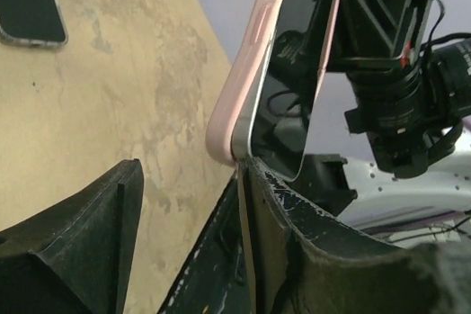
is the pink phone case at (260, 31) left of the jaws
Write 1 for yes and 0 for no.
0
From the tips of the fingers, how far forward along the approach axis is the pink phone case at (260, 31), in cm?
3.9
